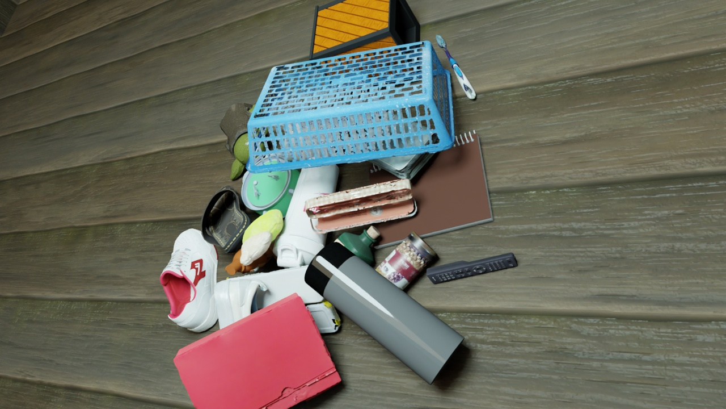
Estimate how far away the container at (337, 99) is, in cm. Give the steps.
Edges: (247, 120), (451, 94)
Actual size parallel to the image plane ≈ 36.6 cm
Apparent size = √((451 - 247)² + (120 - 94)²) = 206 px
Focal length ≈ 520 px
Distance = focal length × actual size / apparent size = 520 × 36.6 / 206 = 92.4 cm
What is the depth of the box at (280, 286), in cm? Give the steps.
Edges: (216, 309), (336, 310)
Actual size parallel to the image plane ≈ 20.9 cm
Apparent size = √((336 - 216)² + (310 - 309)²) = 120 px
Distance = focal length × actual size / apparent size = 520 × 20.9 / 120 = 90.6 cm
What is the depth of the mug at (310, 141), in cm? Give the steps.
Edges: (284, 140), (334, 140)
Actual size parallel to the image plane ≈ 9.9 cm
Apparent size = 334 - 284 = 50 px
Distance = focal length × actual size / apparent size = 520 × 9.9 / 50 = 103.0 cm
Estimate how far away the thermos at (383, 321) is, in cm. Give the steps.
Edges: (314, 256), (448, 360)
Actual size parallel to the image plane ≈ 25.2 cm
Apparent size = √((448 - 314)² + (360 - 256)²) = 170 px
Distance = focal length × actual size / apparent size = 520 × 25.2 / 170 = 77.1 cm
